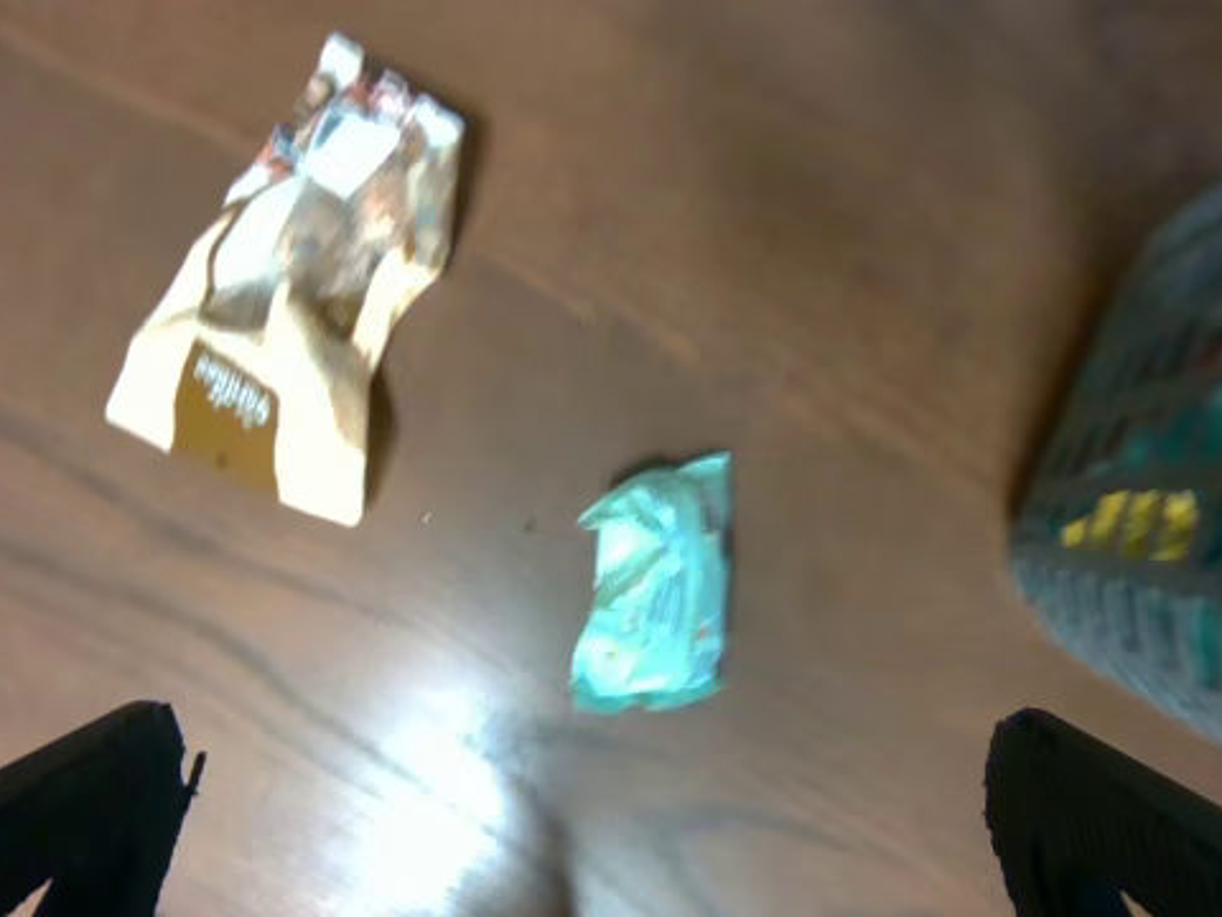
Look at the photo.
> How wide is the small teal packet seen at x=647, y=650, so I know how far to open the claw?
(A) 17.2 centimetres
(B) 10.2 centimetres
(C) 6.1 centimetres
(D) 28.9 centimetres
C
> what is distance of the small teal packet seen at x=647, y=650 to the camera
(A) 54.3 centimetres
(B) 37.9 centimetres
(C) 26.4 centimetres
B
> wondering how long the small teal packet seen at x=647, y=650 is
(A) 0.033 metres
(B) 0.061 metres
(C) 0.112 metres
C
